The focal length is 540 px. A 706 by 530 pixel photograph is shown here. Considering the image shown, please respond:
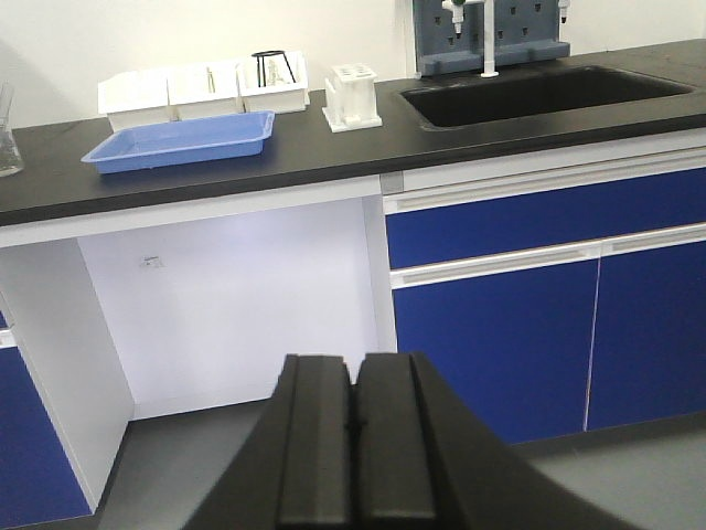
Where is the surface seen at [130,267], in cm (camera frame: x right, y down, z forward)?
(-52.6, 4.3, 129.5)

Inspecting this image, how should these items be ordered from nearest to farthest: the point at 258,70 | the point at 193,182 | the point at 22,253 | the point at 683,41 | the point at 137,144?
the point at 193,182 → the point at 22,253 → the point at 137,144 → the point at 258,70 → the point at 683,41

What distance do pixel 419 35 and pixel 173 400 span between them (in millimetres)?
1163

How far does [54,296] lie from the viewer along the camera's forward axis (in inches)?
43.95

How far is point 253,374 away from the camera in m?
1.457

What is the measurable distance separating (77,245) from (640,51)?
1497 mm

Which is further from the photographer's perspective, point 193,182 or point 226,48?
point 226,48

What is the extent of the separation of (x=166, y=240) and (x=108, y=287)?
0.188m

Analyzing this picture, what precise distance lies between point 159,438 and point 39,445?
390 millimetres

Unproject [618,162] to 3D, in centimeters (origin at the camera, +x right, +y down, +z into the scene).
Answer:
(44.3, -14.6, 93.3)

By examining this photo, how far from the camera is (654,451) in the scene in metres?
1.216

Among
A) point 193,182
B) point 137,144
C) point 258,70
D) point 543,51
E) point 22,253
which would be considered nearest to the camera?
point 193,182

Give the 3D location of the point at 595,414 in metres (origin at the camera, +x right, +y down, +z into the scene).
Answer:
(0.503, 0.347, 1.163)

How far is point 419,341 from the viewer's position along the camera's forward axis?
3.420 feet

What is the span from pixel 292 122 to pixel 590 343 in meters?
0.757

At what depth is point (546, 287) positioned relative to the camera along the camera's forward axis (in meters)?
1.020

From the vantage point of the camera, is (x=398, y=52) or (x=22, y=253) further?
(x=398, y=52)

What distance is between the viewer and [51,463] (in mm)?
1086

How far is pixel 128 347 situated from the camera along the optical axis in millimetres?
1384

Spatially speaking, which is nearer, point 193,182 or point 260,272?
point 193,182

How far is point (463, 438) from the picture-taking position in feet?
0.272

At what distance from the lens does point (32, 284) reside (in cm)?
103.5

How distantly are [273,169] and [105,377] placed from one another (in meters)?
0.758
